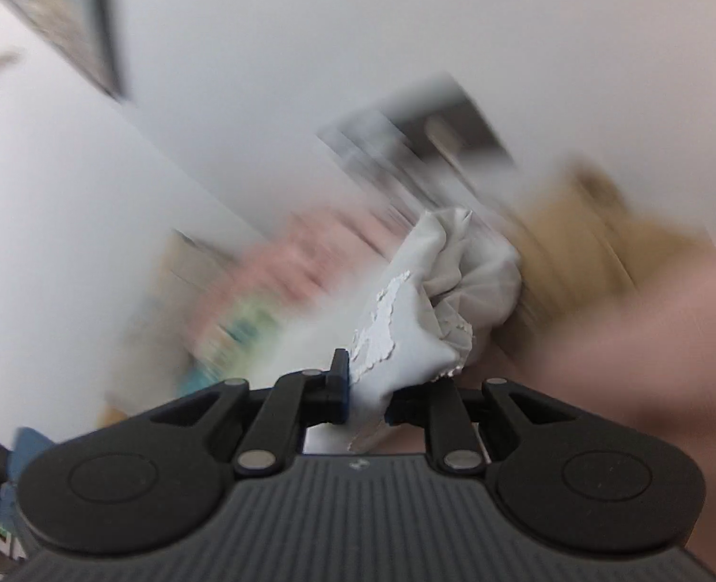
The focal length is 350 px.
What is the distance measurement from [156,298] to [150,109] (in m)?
0.621

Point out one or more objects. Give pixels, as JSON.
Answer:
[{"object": "white garment", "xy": [431, 308]}]

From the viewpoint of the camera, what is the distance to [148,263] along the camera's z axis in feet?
3.778

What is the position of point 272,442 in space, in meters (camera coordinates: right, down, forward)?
(-0.017, 0.030, 0.063)

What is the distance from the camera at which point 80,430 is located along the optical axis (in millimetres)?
1053

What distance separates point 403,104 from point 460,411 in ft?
1.007

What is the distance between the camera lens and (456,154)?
0.322 meters

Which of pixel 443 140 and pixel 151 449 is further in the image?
pixel 443 140

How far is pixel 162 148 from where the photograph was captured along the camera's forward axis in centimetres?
107.1

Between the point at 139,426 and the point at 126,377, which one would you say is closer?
the point at 139,426

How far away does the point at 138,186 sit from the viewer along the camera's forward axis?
1.092m

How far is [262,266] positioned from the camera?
0.509m

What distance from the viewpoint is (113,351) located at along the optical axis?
3.643 feet

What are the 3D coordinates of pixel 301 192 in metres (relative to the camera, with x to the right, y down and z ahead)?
(-0.117, -0.201, 0.700)

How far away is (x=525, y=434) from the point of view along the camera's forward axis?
0.199ft

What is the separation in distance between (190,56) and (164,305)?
850 millimetres

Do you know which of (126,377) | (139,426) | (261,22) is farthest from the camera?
(126,377)

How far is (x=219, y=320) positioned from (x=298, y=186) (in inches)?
13.31
